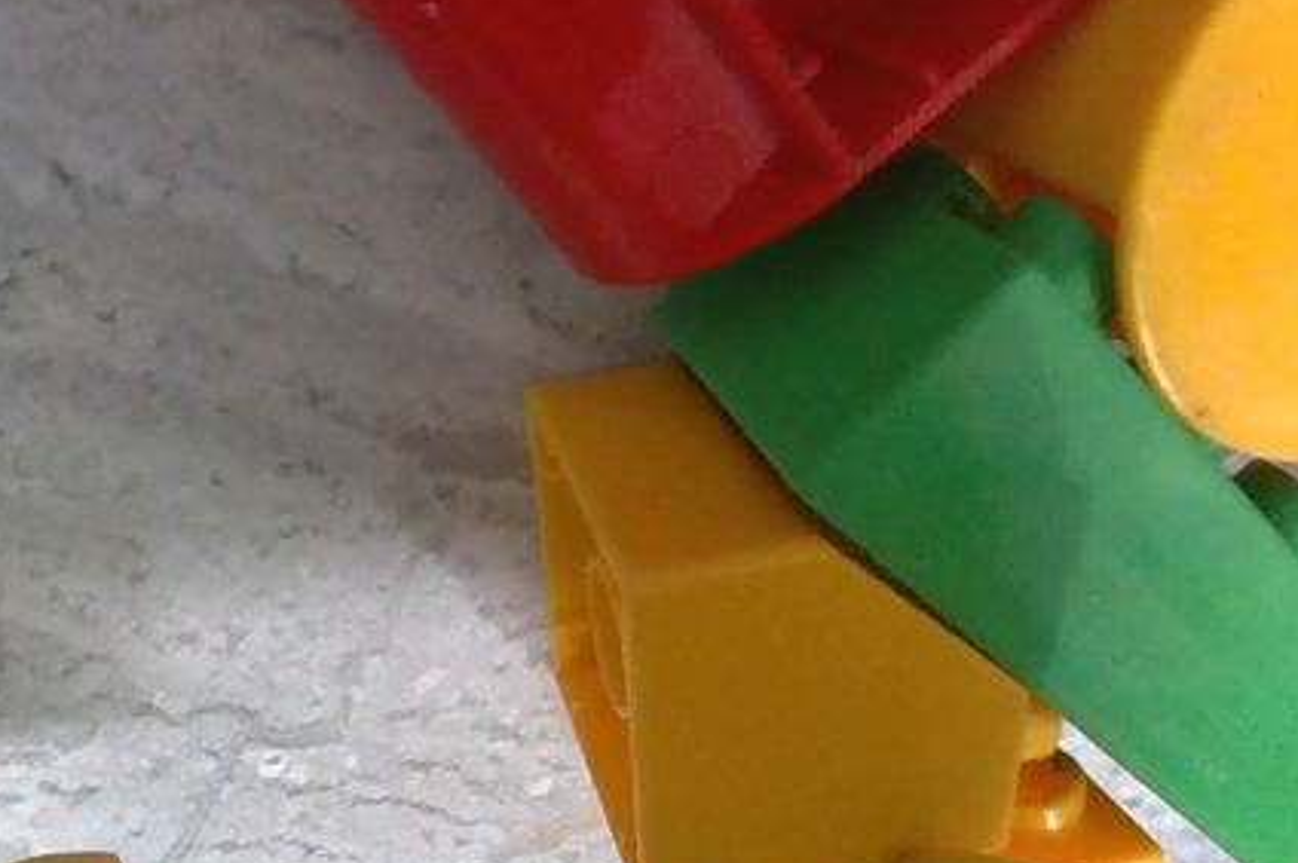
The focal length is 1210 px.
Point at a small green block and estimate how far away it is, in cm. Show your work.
Pixel: (926, 381)
Endpoints: (950, 623), (1172, 418)
Span in the image = √((1172 − 950)² + (623 − 418)²) = 302 px
True span ≈ 1.9 cm
Distance = focal length × true span ÷ span in the image = 1210 × 1.9 ÷ 302 = 7.6 cm
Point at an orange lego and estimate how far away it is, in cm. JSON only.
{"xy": [785, 723], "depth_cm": 8.2}
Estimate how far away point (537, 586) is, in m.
0.11
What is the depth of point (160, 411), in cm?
9.7
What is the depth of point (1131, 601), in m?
0.08
